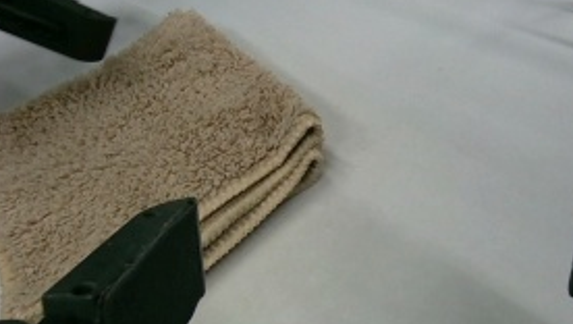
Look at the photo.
camera range to the towel at [135, 136]	19.9 cm
3D dist the towel at [135, 136] to pixel [314, 262]	9.6 cm
pixel [563, 310] depth from viewpoint	12.0 cm
